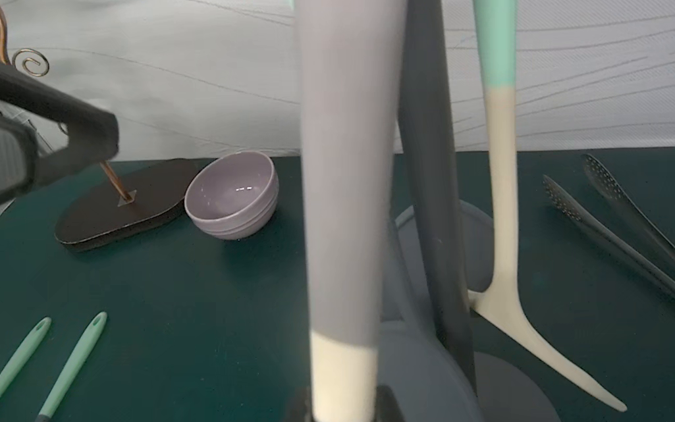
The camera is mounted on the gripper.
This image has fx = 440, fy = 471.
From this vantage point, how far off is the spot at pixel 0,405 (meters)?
0.501 meters
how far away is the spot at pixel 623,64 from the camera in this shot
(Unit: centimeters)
45.1 centimeters
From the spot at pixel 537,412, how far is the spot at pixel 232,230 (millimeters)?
346 millimeters
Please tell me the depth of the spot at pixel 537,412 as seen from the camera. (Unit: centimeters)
36.3 centimeters
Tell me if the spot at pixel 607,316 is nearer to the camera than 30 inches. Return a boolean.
True
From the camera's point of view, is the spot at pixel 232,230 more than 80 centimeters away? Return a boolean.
False
